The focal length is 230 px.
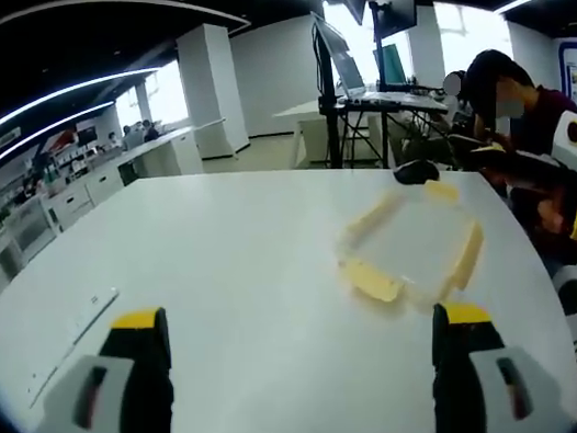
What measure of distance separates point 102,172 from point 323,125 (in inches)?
93.92

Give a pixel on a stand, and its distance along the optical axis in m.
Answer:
(380,59), 1.034 m

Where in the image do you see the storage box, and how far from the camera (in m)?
(411,252), 0.252 m

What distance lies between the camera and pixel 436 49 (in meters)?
2.927

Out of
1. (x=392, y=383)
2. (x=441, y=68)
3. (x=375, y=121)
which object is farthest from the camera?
(x=441, y=68)

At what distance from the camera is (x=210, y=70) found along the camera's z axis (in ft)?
10.601

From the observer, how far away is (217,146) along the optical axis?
3.859m

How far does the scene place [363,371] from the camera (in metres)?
0.150

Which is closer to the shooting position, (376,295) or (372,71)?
(376,295)

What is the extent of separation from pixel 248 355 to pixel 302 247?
0.533 ft

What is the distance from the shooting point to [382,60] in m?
1.026

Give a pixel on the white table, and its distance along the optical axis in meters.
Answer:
[238,270], 0.287 meters

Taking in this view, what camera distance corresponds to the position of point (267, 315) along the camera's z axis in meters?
0.221

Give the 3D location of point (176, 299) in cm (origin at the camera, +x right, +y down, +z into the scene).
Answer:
(-14.1, 10.6, 25.2)

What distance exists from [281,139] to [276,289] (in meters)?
4.467

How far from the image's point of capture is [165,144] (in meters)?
2.424

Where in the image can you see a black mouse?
[416,171]

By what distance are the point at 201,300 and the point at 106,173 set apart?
7.415 ft

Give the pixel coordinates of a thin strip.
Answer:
(74, 330)

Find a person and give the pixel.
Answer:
[512, 105]

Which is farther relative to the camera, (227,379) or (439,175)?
(439,175)

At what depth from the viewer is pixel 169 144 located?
2.405m

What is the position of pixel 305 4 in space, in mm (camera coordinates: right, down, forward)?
(284, -4081, 3050)
